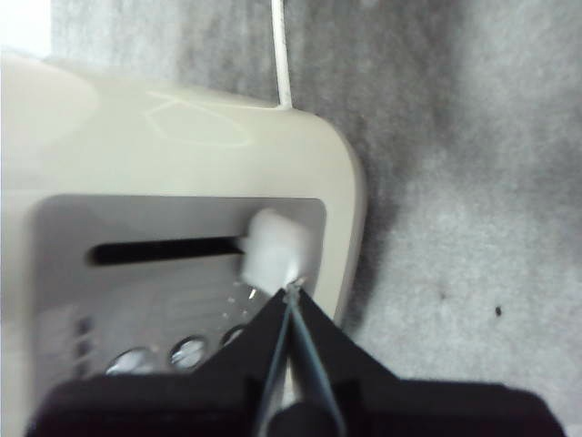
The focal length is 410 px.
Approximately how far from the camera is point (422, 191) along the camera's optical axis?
0.179 m

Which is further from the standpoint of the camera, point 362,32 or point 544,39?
point 362,32

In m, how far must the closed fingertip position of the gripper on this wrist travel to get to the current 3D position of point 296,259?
0.014

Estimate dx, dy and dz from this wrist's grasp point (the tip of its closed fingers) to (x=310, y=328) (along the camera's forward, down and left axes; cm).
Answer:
(-3.3, 0.1, -0.3)

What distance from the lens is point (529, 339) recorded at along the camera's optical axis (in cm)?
15.0

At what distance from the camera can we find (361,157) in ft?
0.666

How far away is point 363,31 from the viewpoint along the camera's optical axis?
7.81 inches

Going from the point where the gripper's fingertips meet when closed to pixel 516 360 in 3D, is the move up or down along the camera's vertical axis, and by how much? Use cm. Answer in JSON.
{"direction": "down", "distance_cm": 2.8}

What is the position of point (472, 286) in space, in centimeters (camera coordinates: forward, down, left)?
(16.5, 2.8, -7.0)

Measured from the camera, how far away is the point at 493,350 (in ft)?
0.526

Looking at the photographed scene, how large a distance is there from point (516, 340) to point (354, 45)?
149 mm

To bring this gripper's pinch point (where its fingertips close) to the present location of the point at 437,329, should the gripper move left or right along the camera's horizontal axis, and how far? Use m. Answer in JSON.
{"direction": "right", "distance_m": 0.060}

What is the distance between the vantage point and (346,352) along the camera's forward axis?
9.0 centimetres

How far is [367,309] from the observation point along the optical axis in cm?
20.4

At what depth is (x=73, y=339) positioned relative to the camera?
0.117 m

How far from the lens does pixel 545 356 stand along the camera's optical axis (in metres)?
0.147

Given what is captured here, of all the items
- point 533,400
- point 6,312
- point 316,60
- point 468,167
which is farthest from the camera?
point 316,60

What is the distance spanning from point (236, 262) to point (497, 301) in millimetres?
100

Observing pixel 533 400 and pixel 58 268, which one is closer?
pixel 533 400

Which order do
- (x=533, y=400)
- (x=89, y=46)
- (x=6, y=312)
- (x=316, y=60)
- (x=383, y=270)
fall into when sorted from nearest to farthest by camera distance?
(x=533, y=400) → (x=6, y=312) → (x=383, y=270) → (x=316, y=60) → (x=89, y=46)

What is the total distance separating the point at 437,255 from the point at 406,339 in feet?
0.141

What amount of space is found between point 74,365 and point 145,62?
1.129 feet

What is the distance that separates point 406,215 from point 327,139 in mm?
49

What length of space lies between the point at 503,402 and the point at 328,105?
183 mm

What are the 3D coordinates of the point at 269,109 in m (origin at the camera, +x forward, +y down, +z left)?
(0.175, -0.046, 0.012)

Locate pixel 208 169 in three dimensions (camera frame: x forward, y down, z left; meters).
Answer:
(0.134, -0.015, 0.029)
